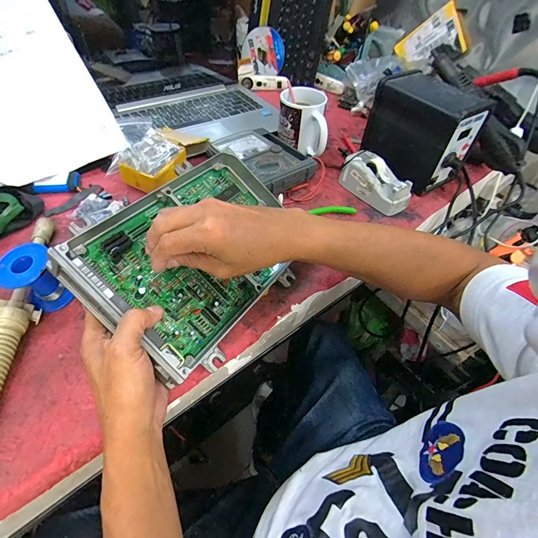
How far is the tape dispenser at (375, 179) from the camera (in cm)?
53.2
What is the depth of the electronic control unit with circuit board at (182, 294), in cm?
35.7
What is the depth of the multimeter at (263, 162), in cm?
56.7
